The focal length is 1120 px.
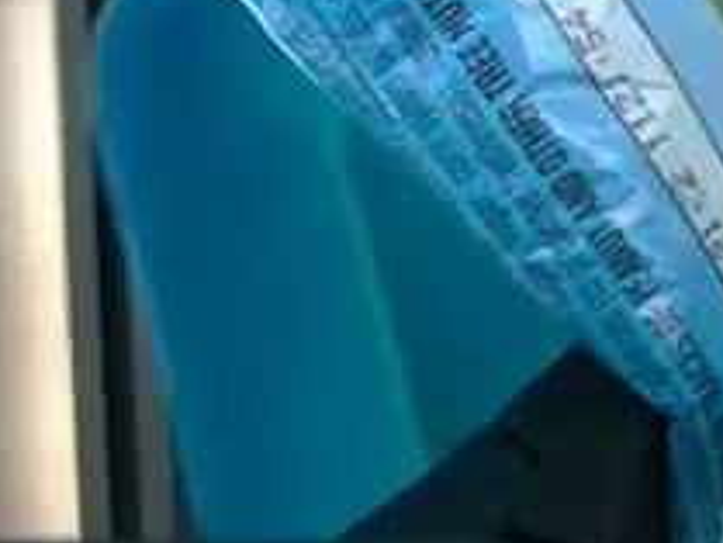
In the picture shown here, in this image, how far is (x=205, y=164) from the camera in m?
0.19

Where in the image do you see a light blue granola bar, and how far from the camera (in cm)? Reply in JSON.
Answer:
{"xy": [548, 29], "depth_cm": 7.4}

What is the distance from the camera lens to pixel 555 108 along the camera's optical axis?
0.08 m

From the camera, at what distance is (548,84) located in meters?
0.07

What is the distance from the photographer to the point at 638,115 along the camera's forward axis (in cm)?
7.5

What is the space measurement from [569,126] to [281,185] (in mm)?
144

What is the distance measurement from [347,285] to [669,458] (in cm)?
15.3

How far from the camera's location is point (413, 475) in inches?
9.13

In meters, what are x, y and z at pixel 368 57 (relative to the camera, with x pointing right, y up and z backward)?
(0.001, 0.015, -0.078)

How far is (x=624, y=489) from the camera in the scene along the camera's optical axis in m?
0.07

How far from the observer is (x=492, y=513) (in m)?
0.06

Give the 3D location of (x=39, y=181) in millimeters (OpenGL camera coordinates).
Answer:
(-64, 20, -256)

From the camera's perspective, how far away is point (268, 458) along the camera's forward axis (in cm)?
19.5

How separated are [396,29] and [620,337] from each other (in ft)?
0.09
